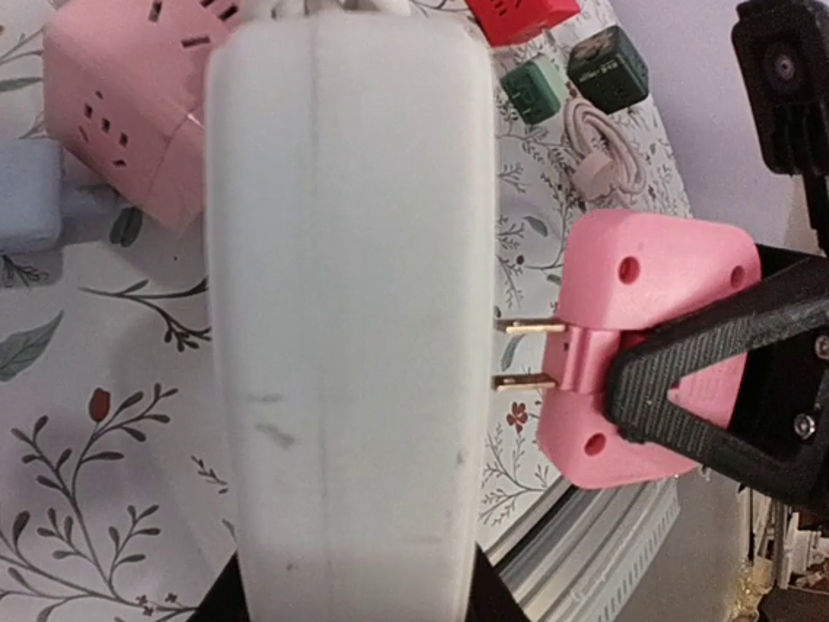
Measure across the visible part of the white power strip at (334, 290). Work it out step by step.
True span ≈ 2.9 cm
Edges: (209, 290), (494, 290)
Apparent span = 494 − 209 = 285 px
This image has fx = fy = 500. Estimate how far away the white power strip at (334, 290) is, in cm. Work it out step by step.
Distance from the camera = focal length × true span / apparent span = 500 × 2.9 / 285 = 5.1 cm
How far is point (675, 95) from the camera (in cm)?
56.2
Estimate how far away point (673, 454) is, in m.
0.103
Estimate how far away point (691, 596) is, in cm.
42.2
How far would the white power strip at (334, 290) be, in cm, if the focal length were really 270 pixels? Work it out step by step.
Distance from the camera = focal length × true span / apparent span = 270 × 2.9 / 285 = 2.7 cm
